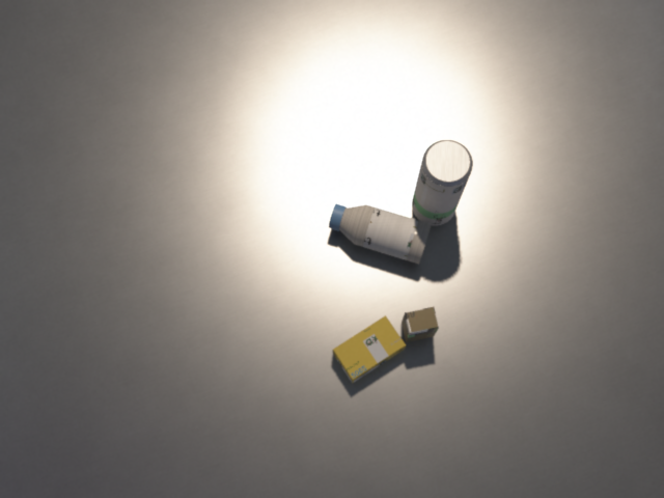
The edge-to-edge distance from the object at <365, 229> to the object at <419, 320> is 5.8 cm.
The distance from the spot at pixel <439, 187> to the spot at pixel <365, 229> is 11.0 cm.
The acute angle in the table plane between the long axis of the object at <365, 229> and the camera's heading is 70°.
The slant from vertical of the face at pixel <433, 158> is 89°.
